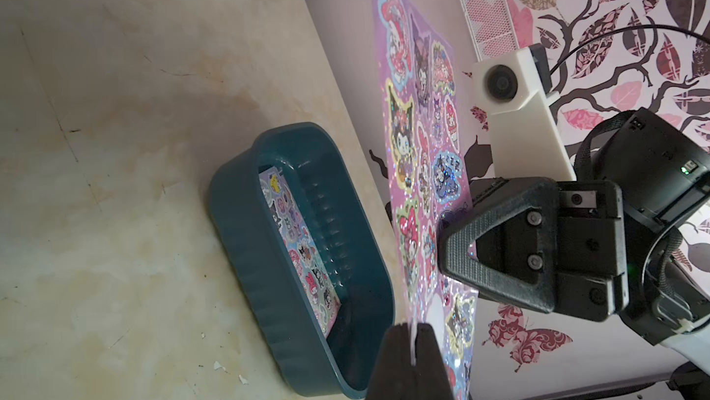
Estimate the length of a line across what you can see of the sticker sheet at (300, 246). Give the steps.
True size: about 18.2 cm
Opposite edges: (267, 169), (333, 323)
Size in the image = sqrt((333 - 267)^2 + (323 - 169)^2) = 168 px
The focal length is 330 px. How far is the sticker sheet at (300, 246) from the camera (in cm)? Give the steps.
Depth = focal length * true size / size in the image = 330 * 18.2 / 168 = 35.8 cm
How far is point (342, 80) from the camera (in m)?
0.735
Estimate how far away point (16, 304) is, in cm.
16.2
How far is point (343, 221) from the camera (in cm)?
42.0
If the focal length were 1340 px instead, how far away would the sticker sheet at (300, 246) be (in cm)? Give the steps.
Depth = focal length * true size / size in the image = 1340 * 18.2 / 168 = 145.2 cm
